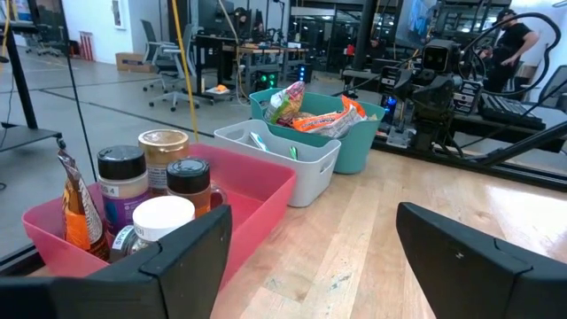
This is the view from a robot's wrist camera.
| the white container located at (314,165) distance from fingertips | 0.299 m |
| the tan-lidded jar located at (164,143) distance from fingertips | 0.274 m |
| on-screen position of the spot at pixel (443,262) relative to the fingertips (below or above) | below |
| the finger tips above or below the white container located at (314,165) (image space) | below |
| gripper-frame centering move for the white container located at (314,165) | 0.029 m right, then 0.087 m down |
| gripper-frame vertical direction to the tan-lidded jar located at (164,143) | down |
